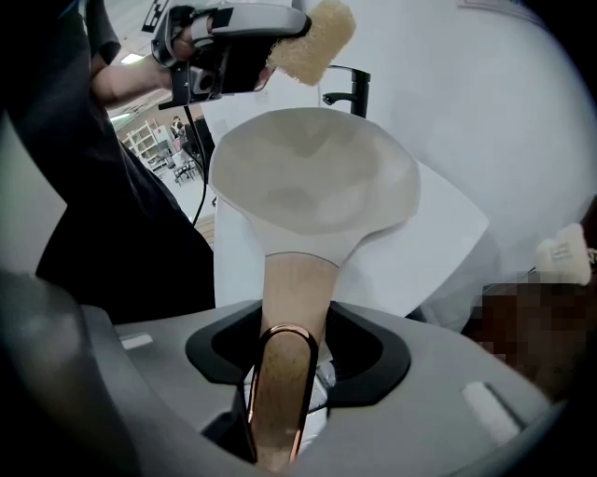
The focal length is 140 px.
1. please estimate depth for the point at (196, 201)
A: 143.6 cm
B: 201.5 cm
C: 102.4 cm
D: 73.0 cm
B
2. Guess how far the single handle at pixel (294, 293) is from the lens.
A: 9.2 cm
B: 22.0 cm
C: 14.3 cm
A
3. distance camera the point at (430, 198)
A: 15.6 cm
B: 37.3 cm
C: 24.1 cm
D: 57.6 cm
A
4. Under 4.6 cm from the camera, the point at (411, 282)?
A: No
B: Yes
A
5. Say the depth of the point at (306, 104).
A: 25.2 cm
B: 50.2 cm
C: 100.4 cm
B
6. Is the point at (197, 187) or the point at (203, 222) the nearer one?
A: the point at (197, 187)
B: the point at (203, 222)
B
